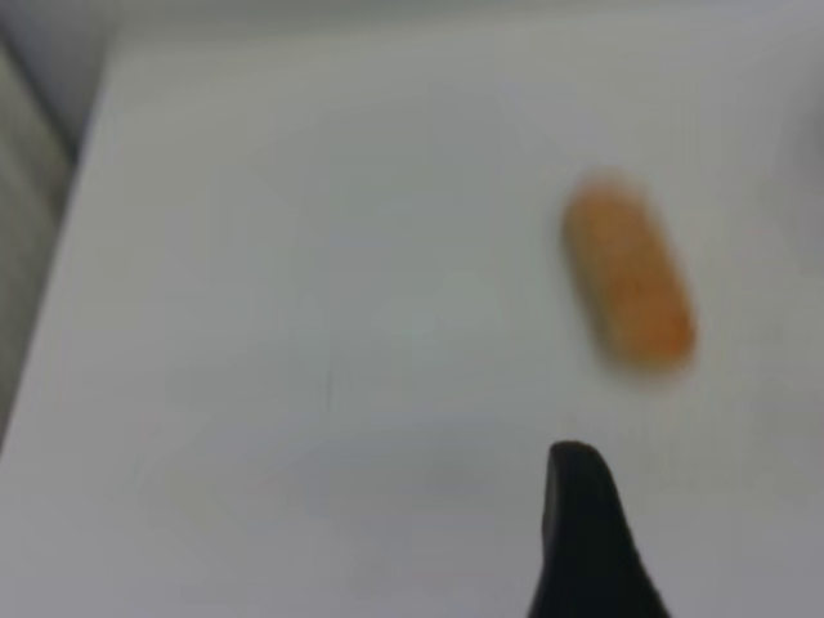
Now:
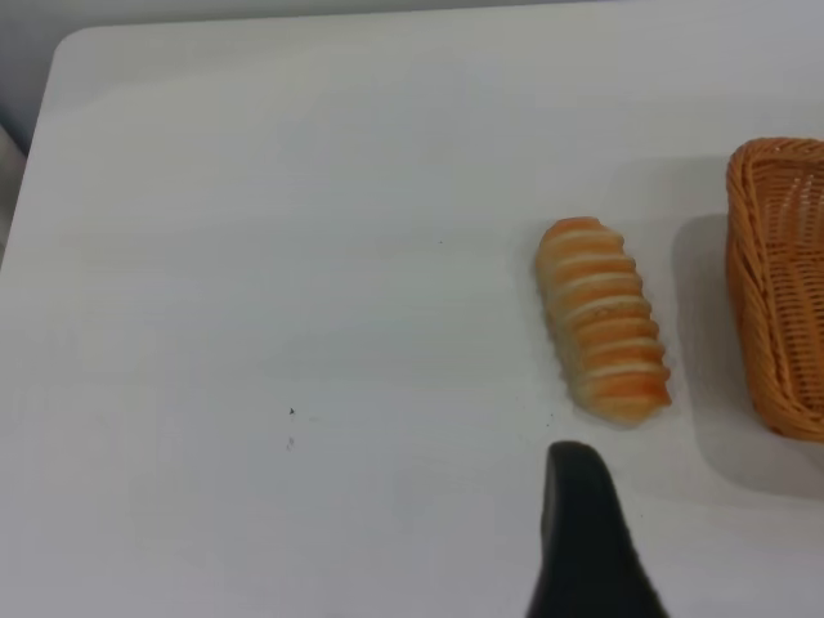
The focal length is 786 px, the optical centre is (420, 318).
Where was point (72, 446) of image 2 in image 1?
[120, 412]
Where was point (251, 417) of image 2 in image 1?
[290, 385]
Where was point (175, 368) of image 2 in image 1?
[218, 343]
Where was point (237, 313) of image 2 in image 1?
[277, 295]
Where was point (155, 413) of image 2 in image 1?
[198, 383]
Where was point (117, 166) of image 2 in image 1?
[168, 175]
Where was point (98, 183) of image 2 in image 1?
[150, 189]
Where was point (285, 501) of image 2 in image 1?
[322, 458]
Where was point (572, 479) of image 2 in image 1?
on the gripper
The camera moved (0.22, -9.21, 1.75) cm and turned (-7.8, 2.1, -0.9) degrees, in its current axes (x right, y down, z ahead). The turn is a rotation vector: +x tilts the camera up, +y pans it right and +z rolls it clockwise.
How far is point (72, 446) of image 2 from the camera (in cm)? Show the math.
Match in image 1: (120, 412)
Lens distortion: small
With the camera's turn undone = (120, 412) rotated by (7.8, -2.1, 0.9) degrees = (88, 300)
Parallax in y = 300 − 446 = -146 px
Pixels from centre = 300 − 318 = -18 px
Depth = (focal length × move down − pixels from centre × move ahead) / parallax = (786 × (-9.21) − (-18) × 1.75) / (-146) = (-7239.06 − (-31.5)) / (-146) = -7207.56 / (-146) = 49.4 cm
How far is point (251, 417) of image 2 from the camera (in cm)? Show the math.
Match in image 1: (290, 385)
Lens distortion: small
With the camera's turn undone = (290, 385) rotated by (7.8, -2.1, 0.9) degrees = (260, 276)
Parallax in y = 276 − 417 = -141 px
Pixels from centre = 276 − 318 = -42 px
Depth = (focal length × move down − pixels from centre × move ahead) / parallax = (786 × (-9.21) − (-42) × 1.75) / (-141) = (-7239.06 − (-73.5)) / (-141) = -7165.56 / (-141) = 50.8 cm
